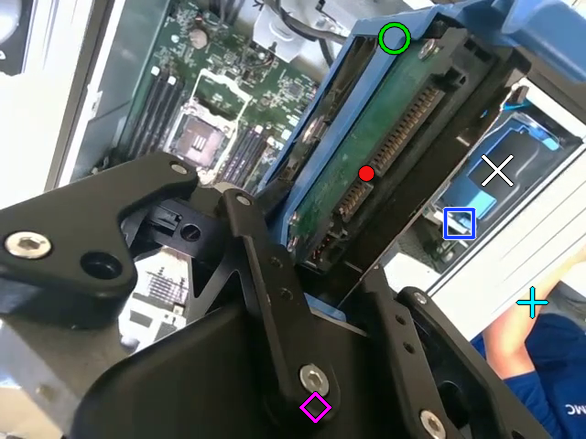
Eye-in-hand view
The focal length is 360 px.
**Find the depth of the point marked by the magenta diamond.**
About 6.1 cm

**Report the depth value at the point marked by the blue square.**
About 38.3 cm

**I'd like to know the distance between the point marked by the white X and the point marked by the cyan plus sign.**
About 51.7 cm

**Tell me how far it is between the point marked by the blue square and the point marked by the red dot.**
About 32.0 cm

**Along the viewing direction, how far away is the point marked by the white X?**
About 40.5 cm

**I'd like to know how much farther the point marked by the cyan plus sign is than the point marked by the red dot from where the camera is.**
About 66.1 cm

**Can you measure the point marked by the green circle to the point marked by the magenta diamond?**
About 11.0 cm

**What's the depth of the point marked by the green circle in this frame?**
About 11.7 cm

